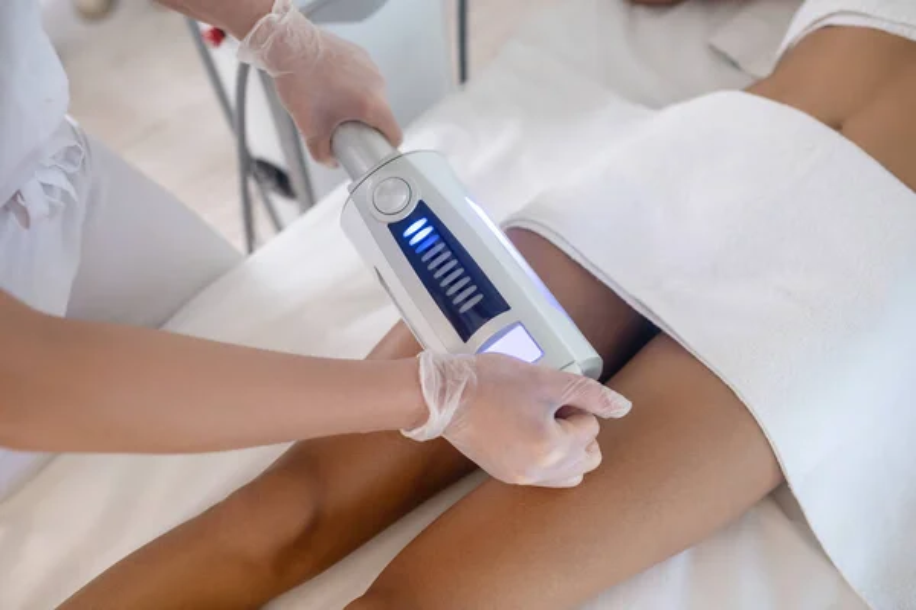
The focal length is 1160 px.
the handheld laser device real width:
10.1 cm.
the blue led display near (x=448, y=272) physical width:
4.3 cm.
the white latex glove near (x=516, y=417) width estimate:
9.1 cm.
